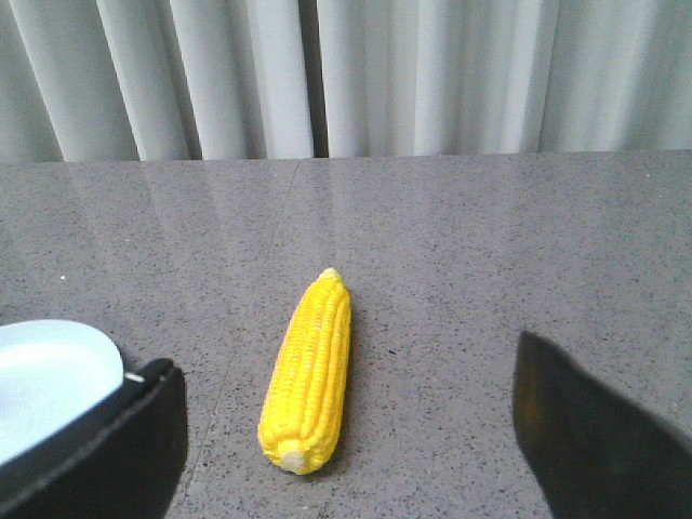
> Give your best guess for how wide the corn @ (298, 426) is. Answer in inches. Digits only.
1.8
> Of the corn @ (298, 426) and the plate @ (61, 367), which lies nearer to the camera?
corn
